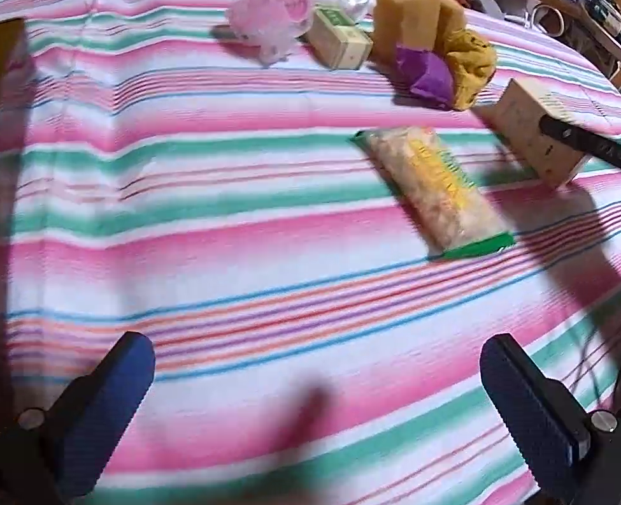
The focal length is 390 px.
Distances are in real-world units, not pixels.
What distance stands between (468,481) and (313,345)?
108 millimetres

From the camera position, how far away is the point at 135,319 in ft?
0.546

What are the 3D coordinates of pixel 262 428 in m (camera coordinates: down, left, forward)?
(0.076, 0.021, 0.156)

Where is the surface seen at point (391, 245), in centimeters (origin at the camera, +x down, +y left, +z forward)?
(-0.4, -4.7, 22.2)

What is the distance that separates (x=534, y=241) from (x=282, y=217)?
0.616ft

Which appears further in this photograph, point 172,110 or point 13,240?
point 172,110

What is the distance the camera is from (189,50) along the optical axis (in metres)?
0.271

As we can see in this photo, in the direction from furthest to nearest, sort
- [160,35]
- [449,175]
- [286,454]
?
[160,35], [449,175], [286,454]

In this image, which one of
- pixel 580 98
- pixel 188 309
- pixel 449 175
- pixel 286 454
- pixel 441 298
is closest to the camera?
pixel 286 454

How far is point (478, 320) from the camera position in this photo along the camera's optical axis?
21.1 cm

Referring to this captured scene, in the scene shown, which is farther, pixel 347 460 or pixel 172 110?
pixel 172 110

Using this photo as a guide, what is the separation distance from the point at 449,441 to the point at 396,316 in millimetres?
72

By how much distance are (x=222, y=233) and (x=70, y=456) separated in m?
0.147

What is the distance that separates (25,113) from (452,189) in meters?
0.281

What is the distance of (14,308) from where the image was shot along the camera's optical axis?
0.478 ft

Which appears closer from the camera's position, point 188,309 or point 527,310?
point 188,309

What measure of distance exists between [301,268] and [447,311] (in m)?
0.085

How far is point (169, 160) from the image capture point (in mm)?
213

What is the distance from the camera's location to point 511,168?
0.300 m

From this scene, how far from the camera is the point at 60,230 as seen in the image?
174 mm

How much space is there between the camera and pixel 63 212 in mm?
179

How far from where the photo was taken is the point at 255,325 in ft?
0.586

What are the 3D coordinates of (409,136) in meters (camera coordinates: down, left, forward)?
(-0.077, -0.067, 0.247)
